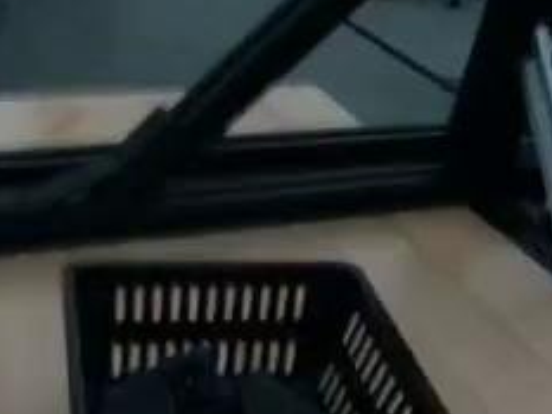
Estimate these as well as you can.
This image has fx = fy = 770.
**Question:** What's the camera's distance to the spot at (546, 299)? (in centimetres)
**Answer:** 40 cm or so.

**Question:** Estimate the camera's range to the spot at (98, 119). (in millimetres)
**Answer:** Somewhere near 485 mm.

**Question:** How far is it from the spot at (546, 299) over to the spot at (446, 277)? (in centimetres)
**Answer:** 5 cm

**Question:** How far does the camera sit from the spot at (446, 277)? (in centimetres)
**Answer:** That's 40 cm.

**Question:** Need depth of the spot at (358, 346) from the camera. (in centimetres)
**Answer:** 28 cm or so.

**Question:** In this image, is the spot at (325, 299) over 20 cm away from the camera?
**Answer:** yes

